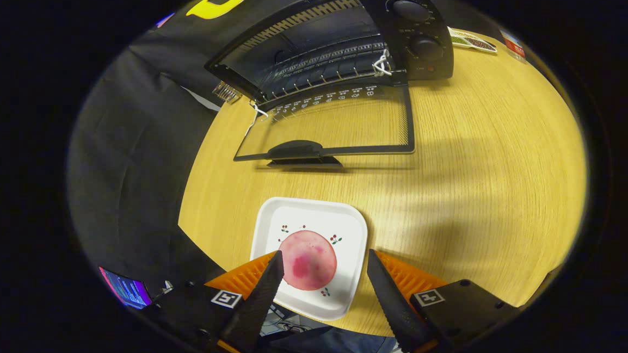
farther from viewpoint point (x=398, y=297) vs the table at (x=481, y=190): the table at (x=481, y=190)
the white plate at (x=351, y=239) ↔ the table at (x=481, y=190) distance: 15.1 cm
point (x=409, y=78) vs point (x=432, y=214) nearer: point (x=432, y=214)
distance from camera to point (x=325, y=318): 13.1 cm
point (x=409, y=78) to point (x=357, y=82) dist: 7.9 cm
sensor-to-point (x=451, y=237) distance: 12.1 cm
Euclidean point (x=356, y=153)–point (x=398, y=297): 13.1 cm
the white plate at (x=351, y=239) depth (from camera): 17.1 cm
